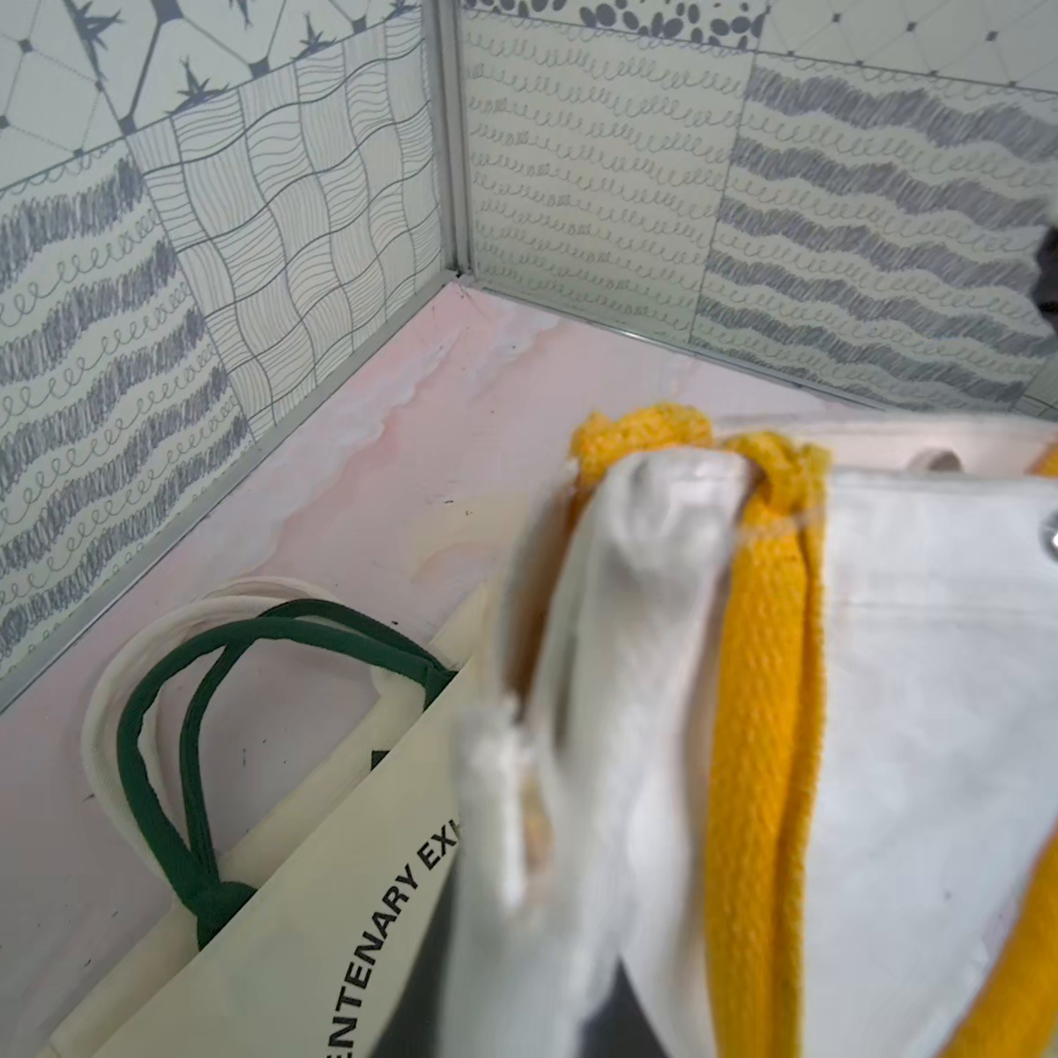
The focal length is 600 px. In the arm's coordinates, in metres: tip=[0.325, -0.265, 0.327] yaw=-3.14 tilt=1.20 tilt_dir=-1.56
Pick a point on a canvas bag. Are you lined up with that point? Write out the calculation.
Canvas bag: at (984, 655)
Going straight down, the gripper lands at: (536, 1015)
Offset right in the image ≈ 0.077 m
Offset up in the image ≈ 0.023 m
Image right, in the arm's axes = (cos(yaw), sin(yaw)) = (cos(-3.14), sin(-3.14)) = (-1.000, -0.002)
Image up, in the arm's axes = (-sin(yaw), cos(yaw)) = (0.002, -1.000)
Move = offset right * image right + offset up * image up = 0.077 * (-1.000, -0.002) + 0.023 * (0.002, -1.000) = (-0.077, -0.023) m
New position = tip + move = (0.325, -0.265) + (-0.077, -0.023) = (0.248, -0.288) m
Distance to move = sqrt((-0.077)^2 + (-0.023)^2) = 0.080 m
Lined up (within 0.02 m)? 0.080 >= 0.02, so no
